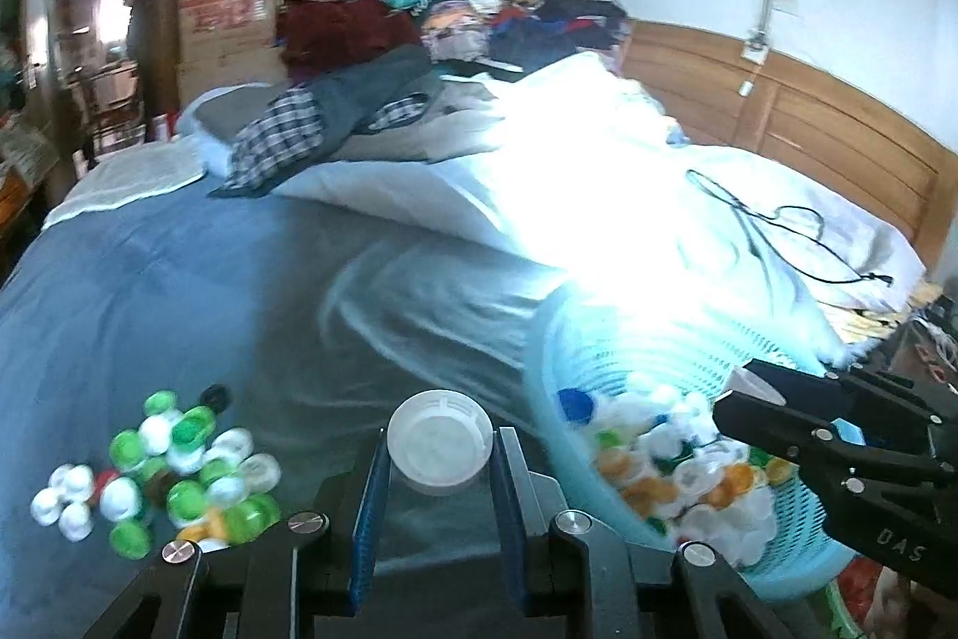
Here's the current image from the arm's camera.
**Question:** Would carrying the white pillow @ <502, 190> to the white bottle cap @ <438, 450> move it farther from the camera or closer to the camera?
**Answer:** Closer.

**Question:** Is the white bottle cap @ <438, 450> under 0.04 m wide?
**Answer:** Yes.

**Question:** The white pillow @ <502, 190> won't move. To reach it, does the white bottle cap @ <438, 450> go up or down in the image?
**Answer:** Up.

